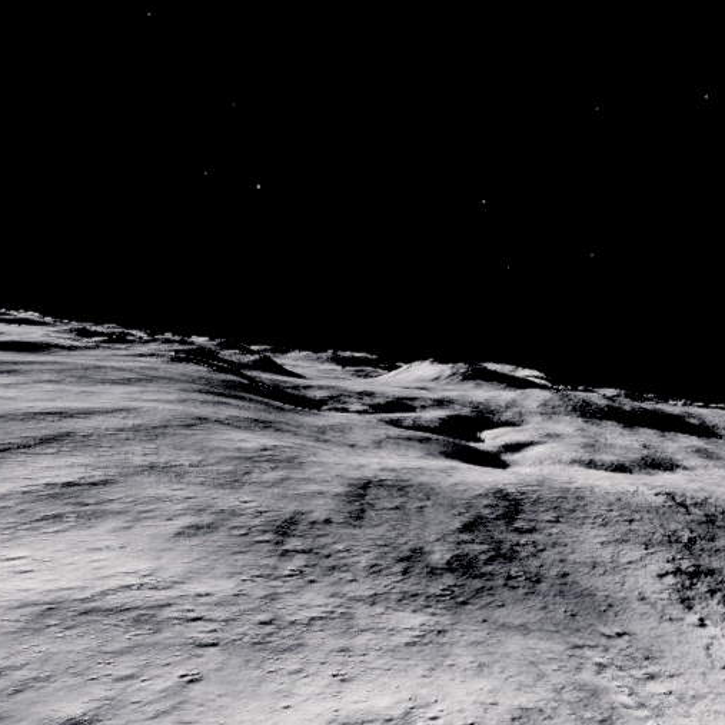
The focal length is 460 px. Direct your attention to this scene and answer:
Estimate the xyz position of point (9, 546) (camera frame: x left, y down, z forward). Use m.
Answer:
(24.60, 13.12, 31.66)

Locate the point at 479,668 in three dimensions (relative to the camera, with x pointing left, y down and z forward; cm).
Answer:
(-638, 1678, 2346)

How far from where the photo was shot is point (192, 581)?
27.9 m

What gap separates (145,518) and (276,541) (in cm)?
1180

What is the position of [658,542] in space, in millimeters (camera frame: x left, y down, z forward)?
(-33092, 20460, 48778)

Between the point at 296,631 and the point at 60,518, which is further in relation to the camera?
the point at 60,518

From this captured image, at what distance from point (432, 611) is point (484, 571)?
926 centimetres

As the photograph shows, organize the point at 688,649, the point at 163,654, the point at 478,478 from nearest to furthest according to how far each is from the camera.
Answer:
the point at 163,654 → the point at 688,649 → the point at 478,478

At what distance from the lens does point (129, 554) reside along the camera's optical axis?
31.2 meters

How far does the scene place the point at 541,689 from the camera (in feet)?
72.9

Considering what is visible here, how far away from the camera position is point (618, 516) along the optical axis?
55522mm

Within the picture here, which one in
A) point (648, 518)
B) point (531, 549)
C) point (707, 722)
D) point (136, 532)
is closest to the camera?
point (707, 722)

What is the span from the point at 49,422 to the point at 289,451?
37.1m

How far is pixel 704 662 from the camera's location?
92.1ft

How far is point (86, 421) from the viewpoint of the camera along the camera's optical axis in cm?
7412

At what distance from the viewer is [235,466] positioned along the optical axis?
57475 millimetres

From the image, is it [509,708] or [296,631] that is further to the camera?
[296,631]

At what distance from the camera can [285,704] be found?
682 inches

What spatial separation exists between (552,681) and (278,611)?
15721 millimetres

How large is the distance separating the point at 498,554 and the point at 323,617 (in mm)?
21287

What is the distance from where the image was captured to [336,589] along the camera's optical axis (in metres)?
30.5

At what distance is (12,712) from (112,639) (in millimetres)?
5147

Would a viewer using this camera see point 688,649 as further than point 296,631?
Yes
